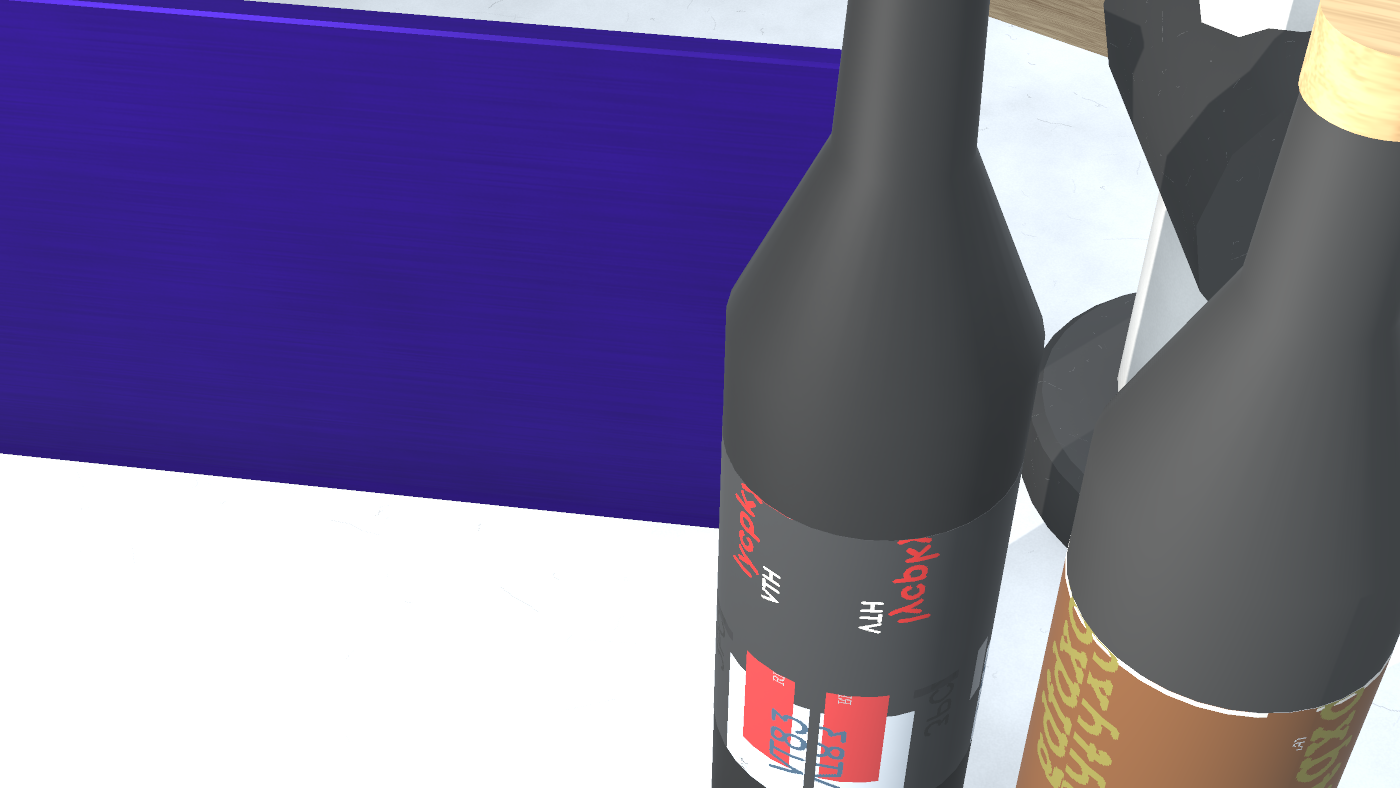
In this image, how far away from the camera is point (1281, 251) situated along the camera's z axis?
359 millimetres

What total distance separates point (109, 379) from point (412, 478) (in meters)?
0.11

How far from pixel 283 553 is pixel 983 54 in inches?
13.53

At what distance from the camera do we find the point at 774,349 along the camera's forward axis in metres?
0.42

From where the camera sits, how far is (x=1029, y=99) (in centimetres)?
84.9

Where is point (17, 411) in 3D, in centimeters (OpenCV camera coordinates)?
(-23.7, 0.6, 64.9)

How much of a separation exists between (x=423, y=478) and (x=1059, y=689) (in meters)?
0.27

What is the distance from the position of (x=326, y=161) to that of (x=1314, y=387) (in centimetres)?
29.3

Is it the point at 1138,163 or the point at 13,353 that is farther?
the point at 1138,163

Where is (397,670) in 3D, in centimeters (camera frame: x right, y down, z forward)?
(-9.7, 8.9, 60.2)

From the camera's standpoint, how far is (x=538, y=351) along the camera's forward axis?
0.59 metres

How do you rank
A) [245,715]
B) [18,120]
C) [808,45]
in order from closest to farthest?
[18,120]
[245,715]
[808,45]

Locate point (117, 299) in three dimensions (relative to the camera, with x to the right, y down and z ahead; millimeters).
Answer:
(-186, -30, 597)

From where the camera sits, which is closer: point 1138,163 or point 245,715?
point 245,715

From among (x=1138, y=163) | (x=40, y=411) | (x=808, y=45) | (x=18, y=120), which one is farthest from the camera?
(x=808, y=45)

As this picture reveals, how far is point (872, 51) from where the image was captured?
1.255ft

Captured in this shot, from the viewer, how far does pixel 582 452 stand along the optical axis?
2.050ft

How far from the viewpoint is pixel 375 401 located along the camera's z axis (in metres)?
0.62

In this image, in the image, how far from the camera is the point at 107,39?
0.52 m

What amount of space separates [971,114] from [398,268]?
0.754 ft

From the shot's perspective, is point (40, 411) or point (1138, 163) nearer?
point (40, 411)

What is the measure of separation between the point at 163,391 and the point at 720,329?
197mm

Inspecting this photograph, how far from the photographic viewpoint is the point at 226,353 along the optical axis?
610 millimetres
